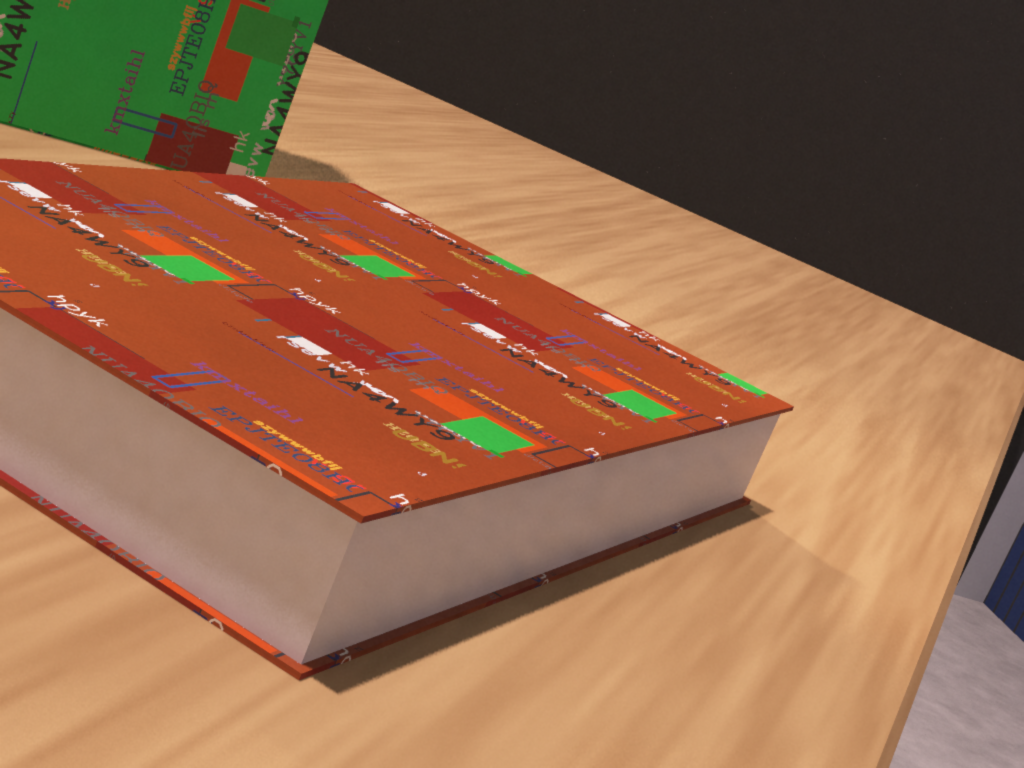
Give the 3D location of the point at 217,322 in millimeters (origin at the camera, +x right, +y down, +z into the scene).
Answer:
(-45, -9, 265)

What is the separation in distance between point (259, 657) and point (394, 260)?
14.5 centimetres

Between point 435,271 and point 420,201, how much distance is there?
8.06 inches

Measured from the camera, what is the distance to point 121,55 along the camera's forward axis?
442 mm

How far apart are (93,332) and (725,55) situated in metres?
0.58

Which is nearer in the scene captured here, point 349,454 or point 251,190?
point 349,454

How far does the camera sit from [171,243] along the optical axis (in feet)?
0.98

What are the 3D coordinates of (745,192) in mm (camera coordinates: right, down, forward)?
(105, -86, 783)

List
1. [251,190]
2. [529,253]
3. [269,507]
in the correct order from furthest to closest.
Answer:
1. [529,253]
2. [251,190]
3. [269,507]

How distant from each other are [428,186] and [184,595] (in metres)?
0.38

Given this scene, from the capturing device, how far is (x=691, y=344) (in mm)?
511

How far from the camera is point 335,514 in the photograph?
0.22 m

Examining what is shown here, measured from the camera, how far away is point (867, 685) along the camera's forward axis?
0.30m

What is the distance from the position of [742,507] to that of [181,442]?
17.1 centimetres

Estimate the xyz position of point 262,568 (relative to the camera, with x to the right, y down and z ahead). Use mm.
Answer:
(-32, 23, 222)

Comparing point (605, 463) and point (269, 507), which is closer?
point (269, 507)

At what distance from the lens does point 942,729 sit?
306.5 cm

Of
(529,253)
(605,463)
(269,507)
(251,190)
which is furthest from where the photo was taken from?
(529,253)

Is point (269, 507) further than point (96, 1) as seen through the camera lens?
No

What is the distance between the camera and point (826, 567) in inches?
13.87

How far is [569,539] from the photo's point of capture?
28.8cm

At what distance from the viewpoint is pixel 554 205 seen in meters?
0.66

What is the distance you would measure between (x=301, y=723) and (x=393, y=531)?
0.03m
